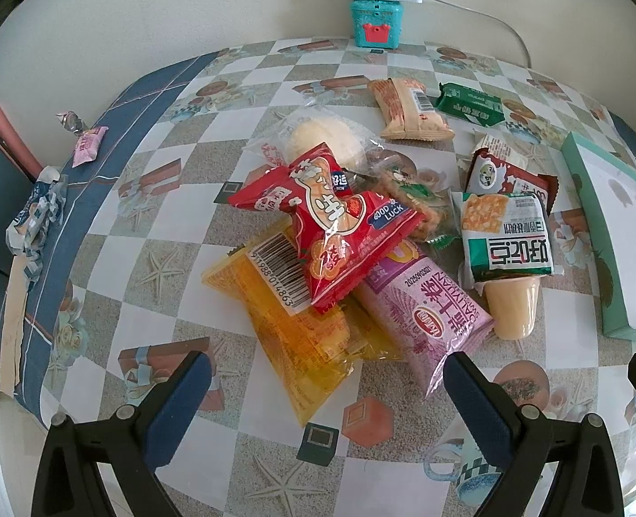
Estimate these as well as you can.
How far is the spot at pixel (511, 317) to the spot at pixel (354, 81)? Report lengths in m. 0.310
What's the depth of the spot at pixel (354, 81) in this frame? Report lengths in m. 0.291
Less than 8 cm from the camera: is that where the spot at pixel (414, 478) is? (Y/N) N.
